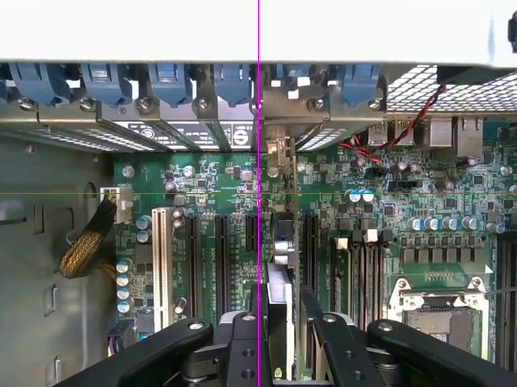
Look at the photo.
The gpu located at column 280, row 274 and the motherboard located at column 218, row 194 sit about 0.093 m from each other.
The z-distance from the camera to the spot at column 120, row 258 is 0.221 m.
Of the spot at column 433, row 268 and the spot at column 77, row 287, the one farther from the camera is the spot at column 433, row 268.
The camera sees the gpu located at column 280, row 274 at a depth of 0.146 m.
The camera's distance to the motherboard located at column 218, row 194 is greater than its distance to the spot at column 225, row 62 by 0.150 m.
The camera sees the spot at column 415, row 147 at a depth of 0.213 m.
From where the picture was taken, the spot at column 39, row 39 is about 0.068 m away.
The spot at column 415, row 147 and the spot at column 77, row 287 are 0.231 m apart.
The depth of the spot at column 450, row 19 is 0.072 m.
